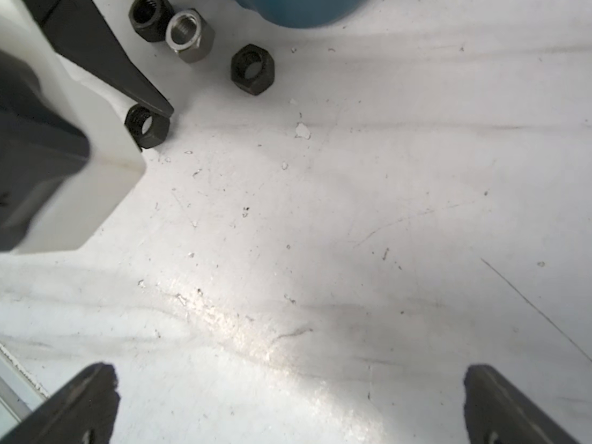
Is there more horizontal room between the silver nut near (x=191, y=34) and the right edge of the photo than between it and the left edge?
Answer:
yes
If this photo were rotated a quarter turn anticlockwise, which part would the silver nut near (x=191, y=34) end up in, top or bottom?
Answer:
bottom
